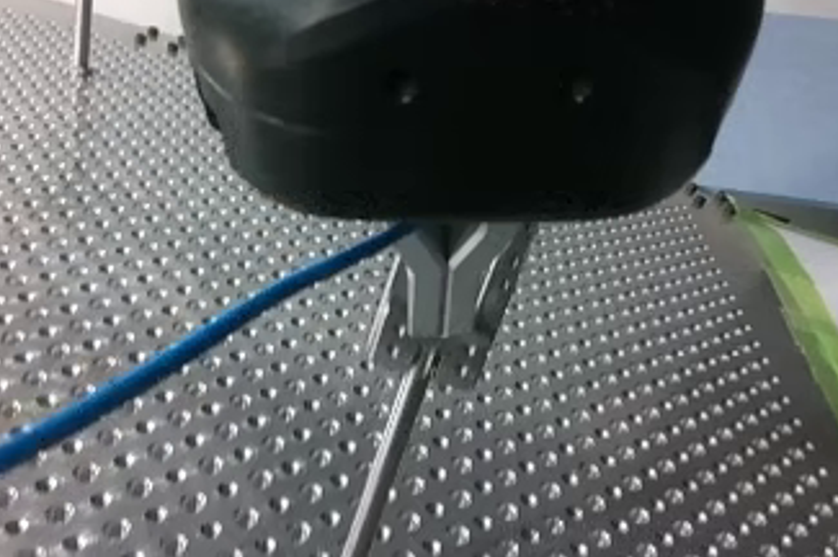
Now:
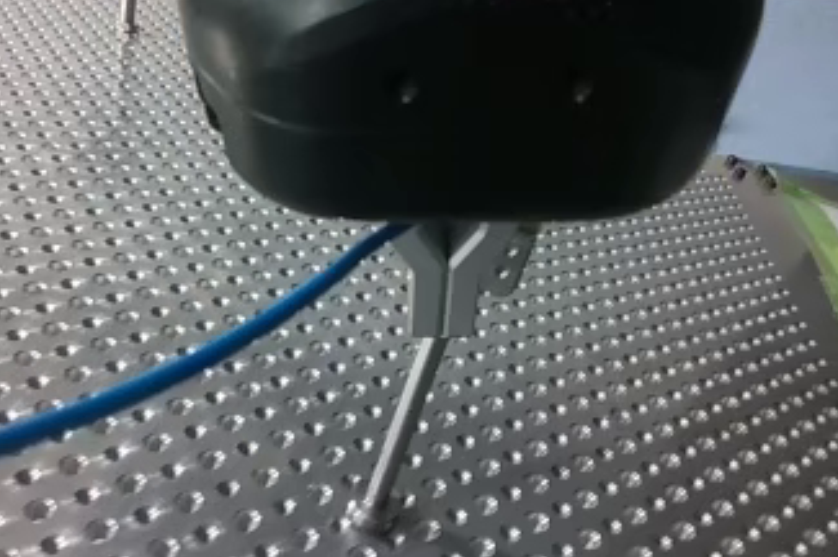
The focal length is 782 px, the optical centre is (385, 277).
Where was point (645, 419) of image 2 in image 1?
[614, 472]
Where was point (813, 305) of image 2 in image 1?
[775, 339]
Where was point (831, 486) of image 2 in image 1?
[798, 533]
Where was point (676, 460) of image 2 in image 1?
[646, 515]
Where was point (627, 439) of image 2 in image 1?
[597, 495]
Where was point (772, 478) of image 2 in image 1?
[740, 529]
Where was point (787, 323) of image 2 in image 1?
[750, 360]
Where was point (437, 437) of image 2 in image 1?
[405, 505]
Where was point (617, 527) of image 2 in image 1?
out of view
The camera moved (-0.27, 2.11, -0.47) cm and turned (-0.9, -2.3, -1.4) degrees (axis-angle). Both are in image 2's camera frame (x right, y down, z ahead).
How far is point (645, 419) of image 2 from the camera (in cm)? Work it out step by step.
In image 1: (614, 472)
Lens distortion: small
With the camera's turn undone = (614, 472) rotated by (0.9, 2.3, 1.4) degrees = (643, 467)
Disparity in y = 467 - 419 = 48 px
Pixels from centre = 467 - 277 = 190 px
Depth = (focal length * move down - pixels from centre * move ahead) / disparity = (782 * 2.11 - 190 * (-0.47)) / 48 = (1650.02 - (-89.3)) / 48 = 1739.32 / 48 = 36.2 cm
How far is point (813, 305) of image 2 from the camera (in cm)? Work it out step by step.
In image 1: (775, 339)
Lens distortion: small
With the camera's turn undone = (775, 339) rotated by (0.9, 2.3, 1.4) degrees = (813, 338)
Disparity in y = 338 - 305 = 33 px
Pixels from centre = 338 - 277 = 61 px
Depth = (focal length * move down - pixels from centre * move ahead) / disparity = (782 * 2.11 - 61 * (-0.47)) / 33 = (1650.02 - (-28.67)) / 33 = 1678.69 / 33 = 50.9 cm
